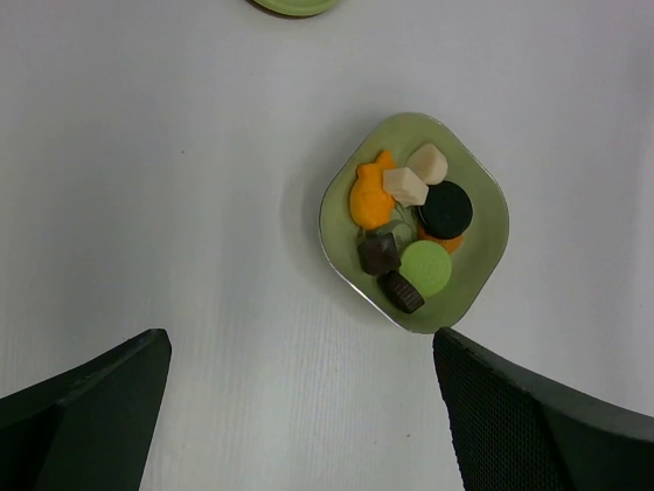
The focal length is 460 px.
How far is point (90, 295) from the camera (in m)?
0.289
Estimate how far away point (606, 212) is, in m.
0.440
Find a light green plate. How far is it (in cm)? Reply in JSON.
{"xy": [403, 133], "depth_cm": 34.2}
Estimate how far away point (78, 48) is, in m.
0.291
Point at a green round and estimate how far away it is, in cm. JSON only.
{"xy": [426, 262], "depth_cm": 35.1}
